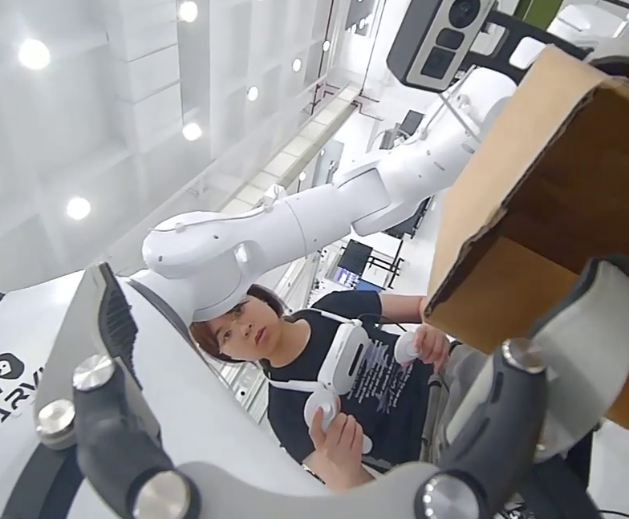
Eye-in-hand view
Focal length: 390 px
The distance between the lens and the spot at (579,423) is seventy-four millimetres.
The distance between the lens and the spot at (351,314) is eight hundred eighty millimetres.
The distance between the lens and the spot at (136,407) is seventy-seven millimetres.
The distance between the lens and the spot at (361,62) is five thousand seven hundred forty-one millimetres.
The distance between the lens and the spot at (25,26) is two thousand nine hundred sixty-eight millimetres.
